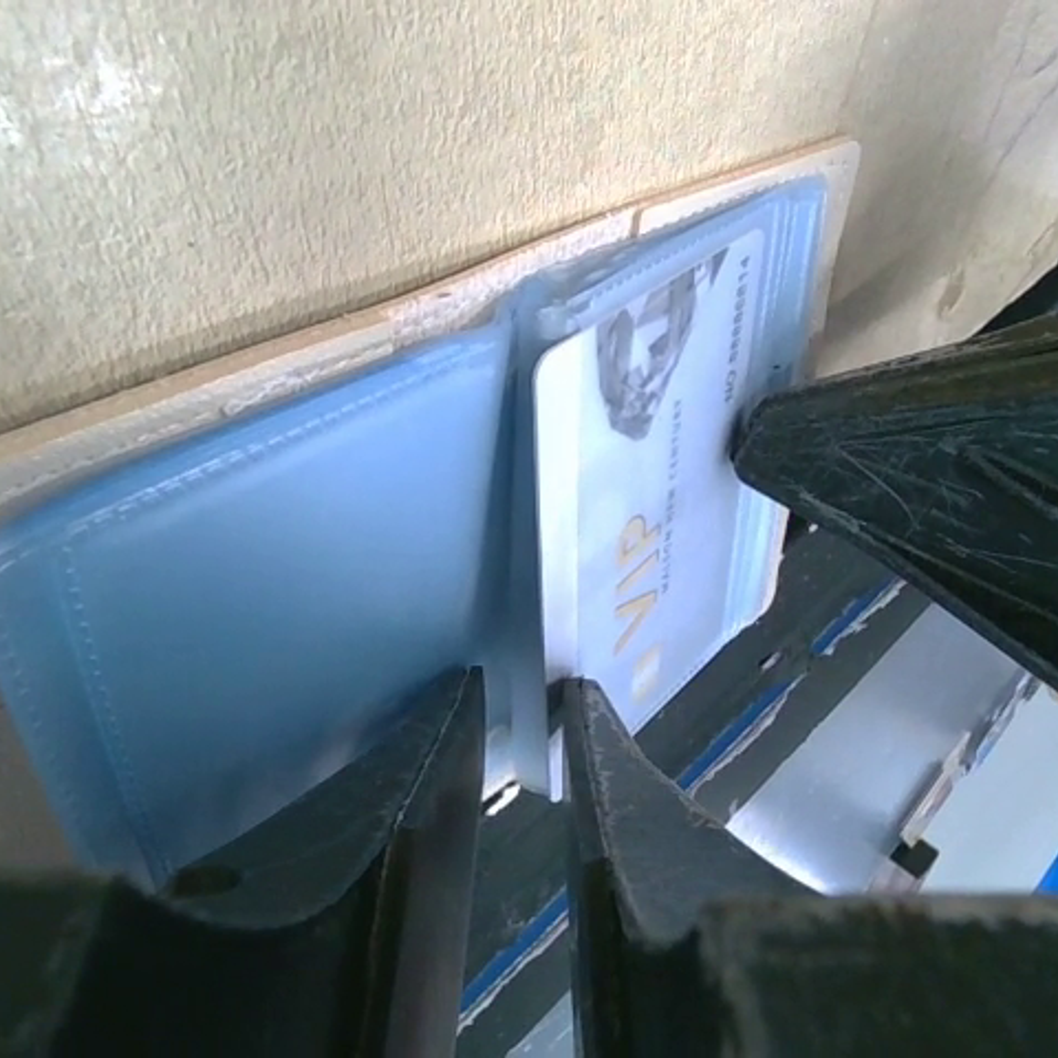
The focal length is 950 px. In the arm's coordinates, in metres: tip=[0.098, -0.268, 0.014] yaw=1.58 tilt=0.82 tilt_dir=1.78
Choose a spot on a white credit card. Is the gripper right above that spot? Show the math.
White credit card: pixel (657, 534)
Going straight down, the gripper lands at: (509, 683)
Error right in the picture: about 0.034 m
Error up in the picture: about 0.011 m
Picture right, in the arm's axes = (cos(yaw), sin(yaw)) = (cos(1.58), sin(1.58)) = (-0.009, 1.000)
Picture up, in the arm's axes = (-sin(yaw), cos(yaw)) = (-1.000, -0.009)
Move = error right * picture right + error up * picture up = 0.034 * (-0.009, 1.000) + 0.011 * (-1.000, -0.009) = (-0.011, 0.034) m
Target = tip + move = (0.098, -0.268) + (-0.011, 0.034) = (0.087, -0.234) m
Length of the move = sqrt((-0.011)^2 + 0.034^2) = 0.036 m
Lined up (within 0.02 m)? 0.036 >= 0.02, so no
